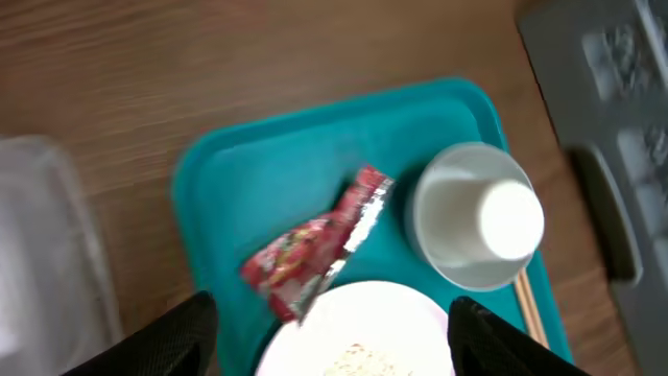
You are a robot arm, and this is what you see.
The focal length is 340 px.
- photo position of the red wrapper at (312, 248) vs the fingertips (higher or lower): Higher
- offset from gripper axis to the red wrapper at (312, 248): Left by 1.8 cm, then down by 9.2 cm
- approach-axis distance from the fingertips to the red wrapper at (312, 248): 15.6 cm
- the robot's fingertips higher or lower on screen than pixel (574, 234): Lower
